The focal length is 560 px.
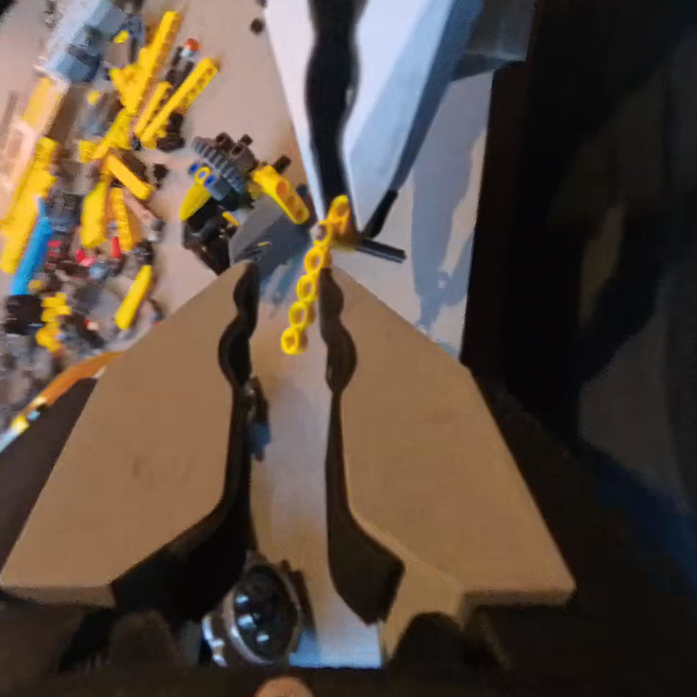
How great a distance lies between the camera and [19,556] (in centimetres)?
6.4

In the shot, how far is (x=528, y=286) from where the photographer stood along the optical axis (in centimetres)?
25.8

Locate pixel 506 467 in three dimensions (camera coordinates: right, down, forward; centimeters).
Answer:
(2.1, 1.6, 8.3)

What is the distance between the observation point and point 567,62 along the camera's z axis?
0.265 m

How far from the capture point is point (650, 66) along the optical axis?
241 millimetres

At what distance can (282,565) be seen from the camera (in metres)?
0.214

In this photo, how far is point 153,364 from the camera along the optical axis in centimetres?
9.5

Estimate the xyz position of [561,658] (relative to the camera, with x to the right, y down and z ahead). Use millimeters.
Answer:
(21, 32, 62)

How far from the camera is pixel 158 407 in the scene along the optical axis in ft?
0.283

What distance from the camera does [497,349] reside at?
0.641 ft

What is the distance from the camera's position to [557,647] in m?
0.063

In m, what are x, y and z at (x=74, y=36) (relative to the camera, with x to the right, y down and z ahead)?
(-0.213, -0.240, 0.399)
